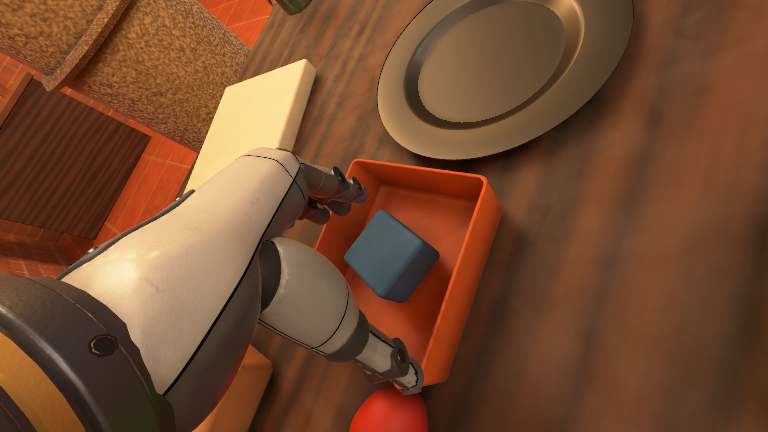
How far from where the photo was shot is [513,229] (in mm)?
272

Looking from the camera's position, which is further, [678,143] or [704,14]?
[704,14]

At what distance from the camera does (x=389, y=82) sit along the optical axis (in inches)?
15.48

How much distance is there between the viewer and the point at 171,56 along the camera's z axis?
877mm

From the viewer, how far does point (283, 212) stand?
11.1cm

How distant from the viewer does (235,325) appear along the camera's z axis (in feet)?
0.247

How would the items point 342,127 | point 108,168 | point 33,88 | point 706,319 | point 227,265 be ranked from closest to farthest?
point 227,265 < point 706,319 < point 342,127 < point 33,88 < point 108,168

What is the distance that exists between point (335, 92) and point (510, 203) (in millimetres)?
318

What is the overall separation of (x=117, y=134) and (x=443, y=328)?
3758mm

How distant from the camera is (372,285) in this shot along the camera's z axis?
0.876 feet

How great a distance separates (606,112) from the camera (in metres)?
0.266

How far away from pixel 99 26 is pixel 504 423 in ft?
3.568

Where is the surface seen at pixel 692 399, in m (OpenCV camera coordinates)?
(0.181, 0.108, 0.186)

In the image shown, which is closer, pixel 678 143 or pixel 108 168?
pixel 678 143

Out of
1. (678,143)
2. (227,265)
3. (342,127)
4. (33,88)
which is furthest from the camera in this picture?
(33,88)

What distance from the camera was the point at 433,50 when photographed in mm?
389

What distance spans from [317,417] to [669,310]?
0.981 feet

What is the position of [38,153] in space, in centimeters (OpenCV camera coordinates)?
(-278.3, -50.3, 255.4)

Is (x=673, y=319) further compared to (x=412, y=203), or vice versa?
(x=412, y=203)

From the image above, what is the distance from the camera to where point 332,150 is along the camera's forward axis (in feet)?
1.412

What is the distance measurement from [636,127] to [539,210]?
9.6 centimetres

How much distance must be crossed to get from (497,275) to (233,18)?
379.6 cm

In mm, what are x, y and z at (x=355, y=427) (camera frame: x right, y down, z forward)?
(-21, 154, 231)
